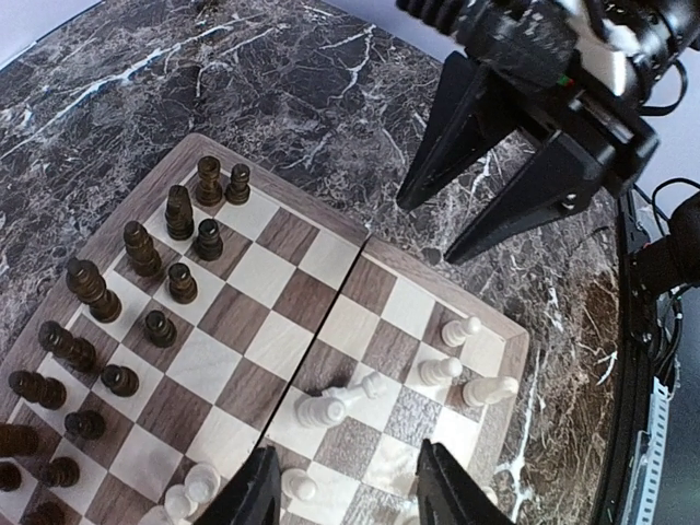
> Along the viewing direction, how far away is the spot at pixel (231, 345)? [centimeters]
19.0 centimeters
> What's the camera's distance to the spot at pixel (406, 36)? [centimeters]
45.6 centimeters
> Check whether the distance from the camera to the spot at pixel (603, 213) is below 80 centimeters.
Yes
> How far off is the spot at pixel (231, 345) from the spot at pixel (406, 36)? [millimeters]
474 millimeters
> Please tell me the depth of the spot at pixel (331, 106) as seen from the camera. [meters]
0.325 meters
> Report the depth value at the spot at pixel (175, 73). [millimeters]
290 millimeters
